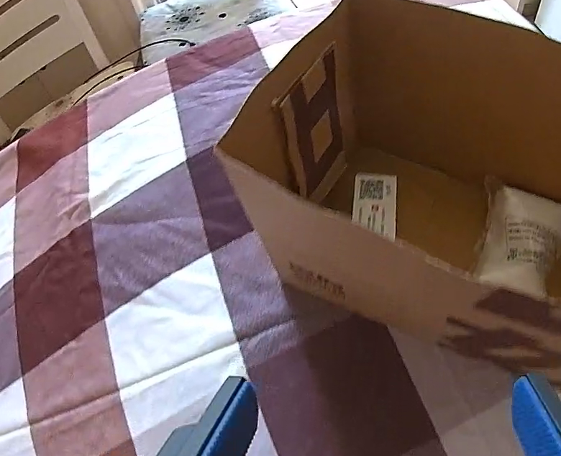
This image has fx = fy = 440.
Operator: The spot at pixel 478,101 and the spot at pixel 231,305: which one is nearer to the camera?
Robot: the spot at pixel 478,101
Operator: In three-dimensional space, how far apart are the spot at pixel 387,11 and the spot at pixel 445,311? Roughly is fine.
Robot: 17 cm
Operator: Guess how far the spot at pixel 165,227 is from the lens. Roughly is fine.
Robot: 37 cm
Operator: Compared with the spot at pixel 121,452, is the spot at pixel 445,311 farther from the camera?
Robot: nope
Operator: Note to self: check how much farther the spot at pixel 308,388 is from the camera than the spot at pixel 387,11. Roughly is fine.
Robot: 5 cm
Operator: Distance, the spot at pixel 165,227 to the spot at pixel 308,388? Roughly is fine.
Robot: 18 cm
